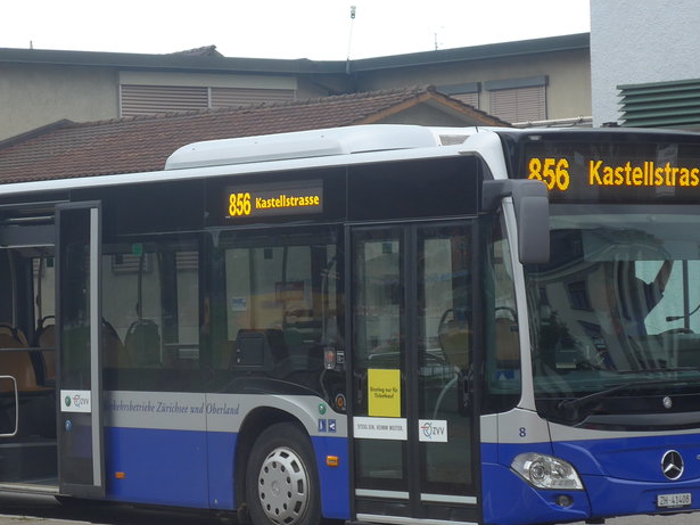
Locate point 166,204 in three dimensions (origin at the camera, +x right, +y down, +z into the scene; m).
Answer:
(-1.46, -0.47, 15.90)

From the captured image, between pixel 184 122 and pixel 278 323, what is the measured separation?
78.2ft

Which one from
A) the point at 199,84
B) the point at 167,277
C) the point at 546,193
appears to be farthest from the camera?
the point at 199,84

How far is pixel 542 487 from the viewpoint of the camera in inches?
525

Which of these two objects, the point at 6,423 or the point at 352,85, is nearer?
the point at 6,423

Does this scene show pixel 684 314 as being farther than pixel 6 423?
No

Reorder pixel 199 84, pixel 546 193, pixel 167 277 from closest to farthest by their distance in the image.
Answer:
1. pixel 546 193
2. pixel 167 277
3. pixel 199 84

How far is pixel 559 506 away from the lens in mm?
13387

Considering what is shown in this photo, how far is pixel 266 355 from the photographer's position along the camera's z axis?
15023mm

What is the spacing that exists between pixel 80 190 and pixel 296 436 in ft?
10.5

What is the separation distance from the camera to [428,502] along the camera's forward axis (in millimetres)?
13894

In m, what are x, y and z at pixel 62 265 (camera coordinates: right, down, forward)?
(-2.43, 0.03, 16.76)

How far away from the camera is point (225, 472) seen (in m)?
15.4

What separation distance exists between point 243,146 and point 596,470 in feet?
13.2

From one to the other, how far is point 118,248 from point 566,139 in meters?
4.26

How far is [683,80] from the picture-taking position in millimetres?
27754

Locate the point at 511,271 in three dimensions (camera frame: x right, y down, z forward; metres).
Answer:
(1.08, 0.06, 13.42)

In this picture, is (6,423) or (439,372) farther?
(6,423)

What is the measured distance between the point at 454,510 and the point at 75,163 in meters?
25.1

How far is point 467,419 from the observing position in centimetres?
1362

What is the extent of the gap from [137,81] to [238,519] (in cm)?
3230

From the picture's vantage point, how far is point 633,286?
1382cm

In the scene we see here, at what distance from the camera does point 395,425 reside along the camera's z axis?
1408 centimetres
